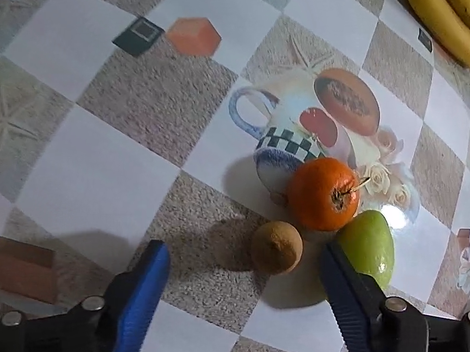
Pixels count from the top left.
Which side of the image would the small tan round fruit near (276, 244) move toward on its way to the glossy checkered oilcloth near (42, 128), the left or the right?
A: left B: right
-> A
What horizontal direction, left or right, takes the glossy checkered oilcloth to the green mango-shaped fruit near (364, 239) in this picture?
A: right B: left
-> A
To get the green mango-shaped fruit near (364, 239) to the glossy checkered oilcloth, which way does it have to go in the frame: down or up?
A: up B: down
-> A
vertically in the picture, does the glossy checkered oilcloth go down or up to reach the small tan round fruit near (276, 244)?
A: up B: down
-> B
Quick check: is the small tan round fruit near (276, 244) more than 4 centimetres wide?
A: Yes B: No
-> B
